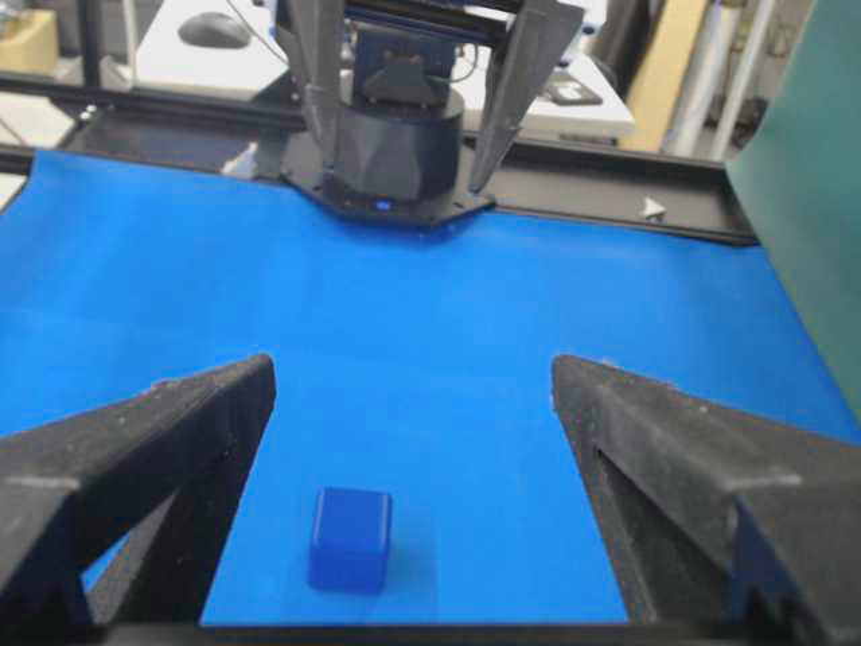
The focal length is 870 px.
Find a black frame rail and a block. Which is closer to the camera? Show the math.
Black frame rail: at (632, 222), depth ~ 82.4 cm
Block: at (350, 539), depth ~ 44.0 cm
Compare the depths: 44.0 < 82.4
Answer: block
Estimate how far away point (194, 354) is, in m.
0.59
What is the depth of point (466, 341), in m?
0.65
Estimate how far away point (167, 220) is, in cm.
71.9
